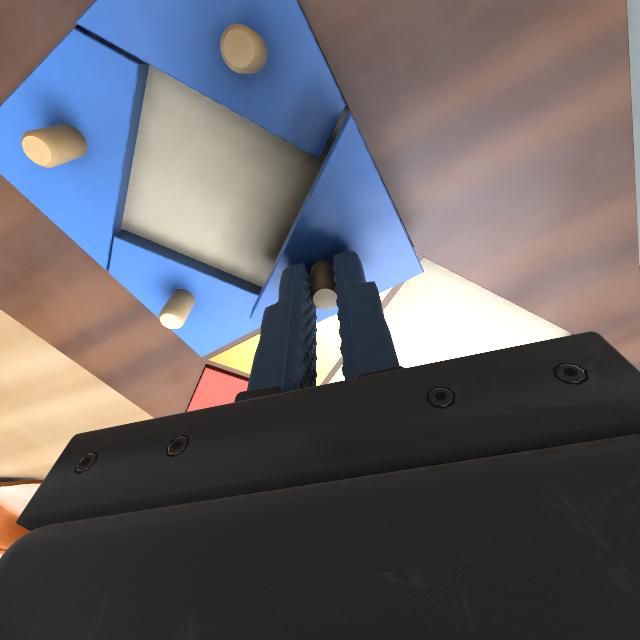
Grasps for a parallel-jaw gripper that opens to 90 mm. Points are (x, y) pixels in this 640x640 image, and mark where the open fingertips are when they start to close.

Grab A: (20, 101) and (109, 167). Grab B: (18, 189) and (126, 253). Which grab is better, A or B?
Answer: A

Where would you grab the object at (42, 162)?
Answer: [[35, 93], [90, 185]]

